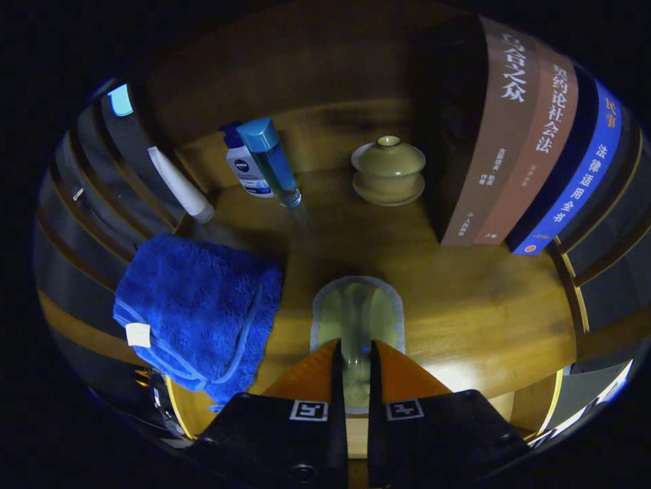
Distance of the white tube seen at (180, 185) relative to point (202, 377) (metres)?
~0.272m
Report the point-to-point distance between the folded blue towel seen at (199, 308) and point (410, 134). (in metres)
~0.317m
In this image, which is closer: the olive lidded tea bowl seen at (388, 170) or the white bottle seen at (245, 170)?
The olive lidded tea bowl
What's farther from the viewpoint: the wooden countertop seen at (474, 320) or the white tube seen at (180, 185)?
The white tube
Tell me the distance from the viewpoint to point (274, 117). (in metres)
~0.235m
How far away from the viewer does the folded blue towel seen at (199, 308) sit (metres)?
~0.155m
